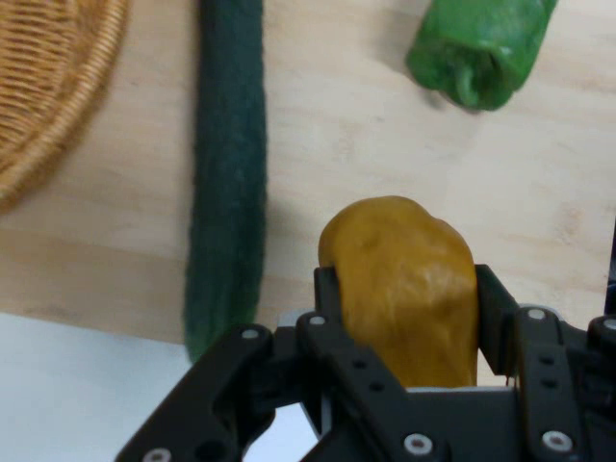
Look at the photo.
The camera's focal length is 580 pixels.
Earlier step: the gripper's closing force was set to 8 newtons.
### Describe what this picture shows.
A black gripper is around a yellow-orange pepper above a light wooden surface, with a cucumber, a green pepper and part of a wicker basket nearby.

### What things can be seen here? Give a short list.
Yellow-orange pepper, green pepper, cucumber, wicker basket, wooden surface, black gripper

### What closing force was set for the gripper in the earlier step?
The closing force was set to 8 newtons.

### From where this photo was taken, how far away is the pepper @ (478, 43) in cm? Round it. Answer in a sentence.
Along the camera's viewing axis, the pepper @ (478, 43) is 28 centimetres out.

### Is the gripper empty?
No, it isn't.

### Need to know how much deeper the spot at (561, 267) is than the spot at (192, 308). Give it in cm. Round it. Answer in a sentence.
Along the viewing axis, the spot at (561, 267) lies beyond the spot at (192, 308) by 4 centimetres.

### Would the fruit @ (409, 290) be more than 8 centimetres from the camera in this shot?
yes

